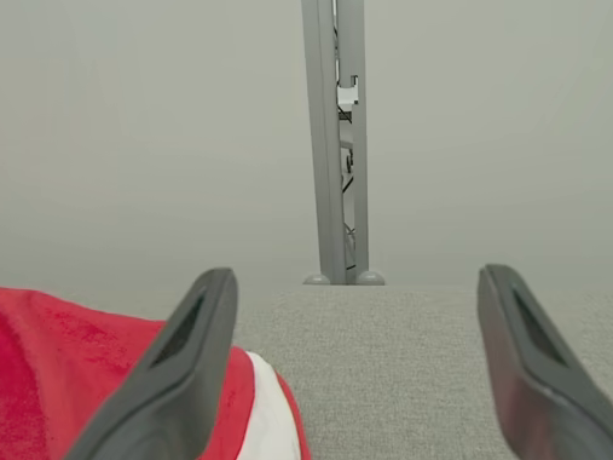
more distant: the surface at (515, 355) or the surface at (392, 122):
surface at (392, 122)
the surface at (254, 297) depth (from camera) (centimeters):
48.0
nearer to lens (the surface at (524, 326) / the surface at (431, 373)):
surface at (524, 326)
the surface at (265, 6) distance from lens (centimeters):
65.7
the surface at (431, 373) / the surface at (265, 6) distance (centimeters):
46.4
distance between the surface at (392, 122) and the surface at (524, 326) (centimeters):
63.0
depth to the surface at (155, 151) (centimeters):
74.1
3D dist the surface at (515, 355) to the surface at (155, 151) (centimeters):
70.1
